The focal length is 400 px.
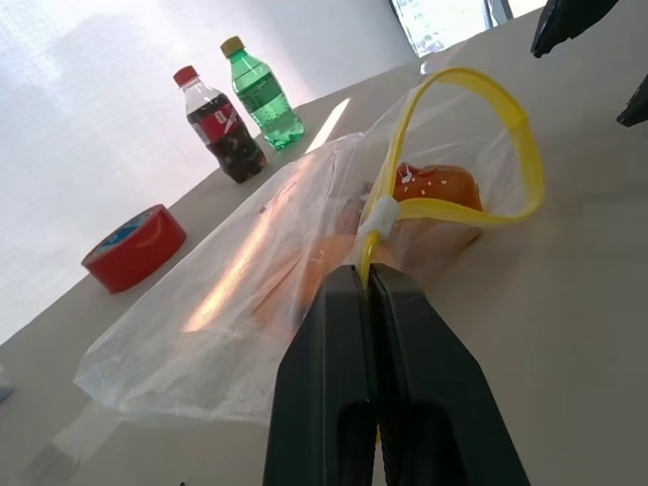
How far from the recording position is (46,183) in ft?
2.24

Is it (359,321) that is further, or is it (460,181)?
(460,181)

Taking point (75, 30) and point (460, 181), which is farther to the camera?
point (75, 30)

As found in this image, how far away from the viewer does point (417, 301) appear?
0.07 m

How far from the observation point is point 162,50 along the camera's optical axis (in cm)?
79.9

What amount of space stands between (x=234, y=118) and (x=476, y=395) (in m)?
0.52

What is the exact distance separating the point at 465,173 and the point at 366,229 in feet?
0.42

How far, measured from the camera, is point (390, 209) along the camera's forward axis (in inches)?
3.97

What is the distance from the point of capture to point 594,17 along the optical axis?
19.1cm

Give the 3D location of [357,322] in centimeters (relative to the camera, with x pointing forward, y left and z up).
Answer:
(7.0, -0.6, -1.4)

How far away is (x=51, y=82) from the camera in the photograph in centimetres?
67.9

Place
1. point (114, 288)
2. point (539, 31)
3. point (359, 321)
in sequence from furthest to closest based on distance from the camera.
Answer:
point (114, 288) > point (539, 31) > point (359, 321)

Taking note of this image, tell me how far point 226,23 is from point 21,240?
0.62 metres

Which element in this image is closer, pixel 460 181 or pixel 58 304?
pixel 460 181

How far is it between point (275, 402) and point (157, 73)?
88.4cm

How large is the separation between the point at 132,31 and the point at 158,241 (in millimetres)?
536

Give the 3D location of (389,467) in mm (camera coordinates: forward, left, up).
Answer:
(68, -12, -38)

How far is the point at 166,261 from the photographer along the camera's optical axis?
466mm

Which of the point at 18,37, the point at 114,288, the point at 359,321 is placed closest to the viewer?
the point at 359,321

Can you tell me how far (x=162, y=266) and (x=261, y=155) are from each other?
213 millimetres

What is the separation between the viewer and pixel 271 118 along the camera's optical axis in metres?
0.57

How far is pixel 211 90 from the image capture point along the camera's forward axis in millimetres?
517

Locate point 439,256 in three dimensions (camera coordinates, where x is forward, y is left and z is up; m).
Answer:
(0.212, -0.062, -0.006)
